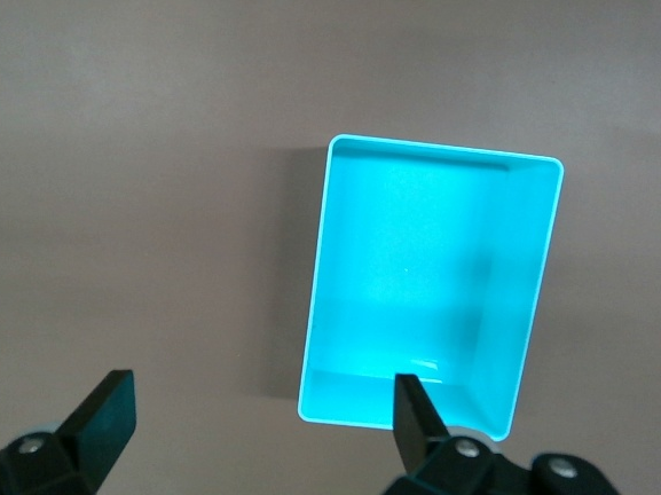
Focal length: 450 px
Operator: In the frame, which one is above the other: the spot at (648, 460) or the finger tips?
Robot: the finger tips
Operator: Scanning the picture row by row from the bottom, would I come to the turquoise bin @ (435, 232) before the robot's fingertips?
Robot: no
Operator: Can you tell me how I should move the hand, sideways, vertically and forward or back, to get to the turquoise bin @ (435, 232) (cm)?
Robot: 19.1 right; 0.0 up; 40.0 forward
